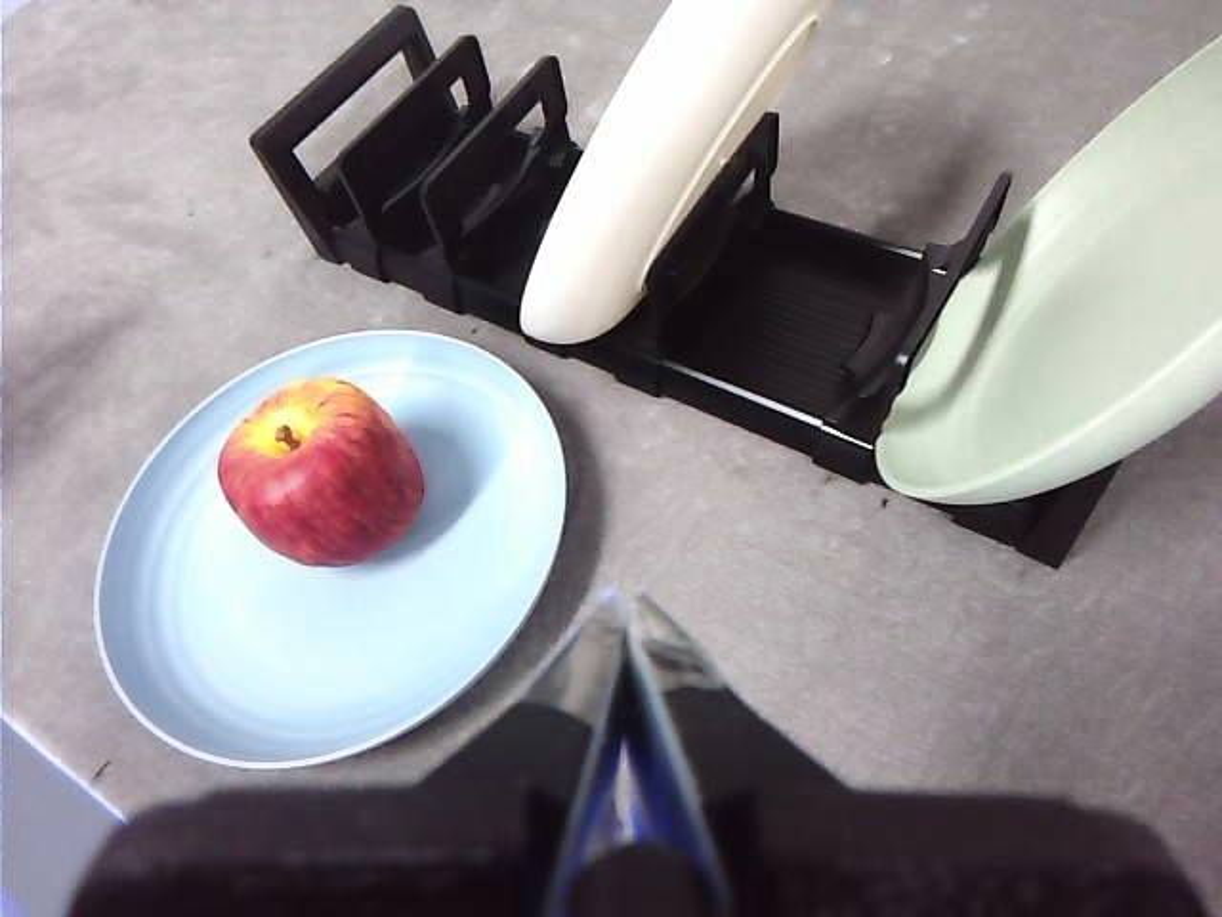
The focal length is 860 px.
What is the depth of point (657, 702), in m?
0.10
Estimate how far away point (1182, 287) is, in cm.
27.1
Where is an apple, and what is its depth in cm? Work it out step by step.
Pixel: (319, 472)
Edges: (256, 409), (391, 544)
Span in the image = sqrt((391 - 256)^2 + (544 - 409)^2) = 191 px
True span: about 7.3 cm
Distance = focal length * true span / span in the image = 860 * 7.3 / 191 = 32.9 cm
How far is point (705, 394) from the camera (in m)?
0.38
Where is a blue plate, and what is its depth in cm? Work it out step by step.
Pixel: (260, 660)
Edges: (125, 702), (535, 395)
Span in the image = sqrt((535 - 125)^2 + (702 - 395)^2) = 512 px
True span: about 19.7 cm
Distance = focal length * true span / span in the image = 860 * 19.7 / 512 = 33.1 cm
